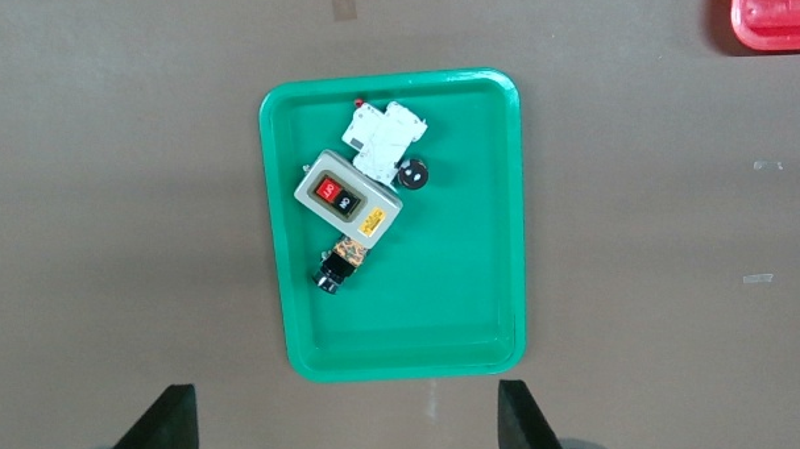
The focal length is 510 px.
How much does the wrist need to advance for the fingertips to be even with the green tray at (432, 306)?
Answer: 40.8 cm or so.
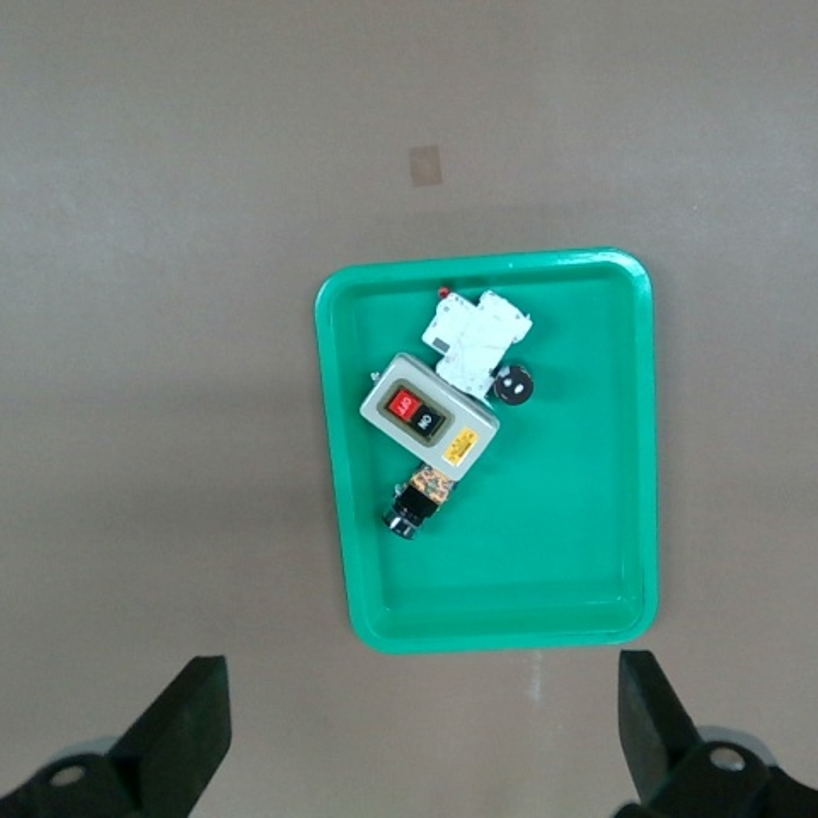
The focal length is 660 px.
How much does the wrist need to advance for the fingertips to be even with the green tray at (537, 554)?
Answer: 40.9 cm or so.
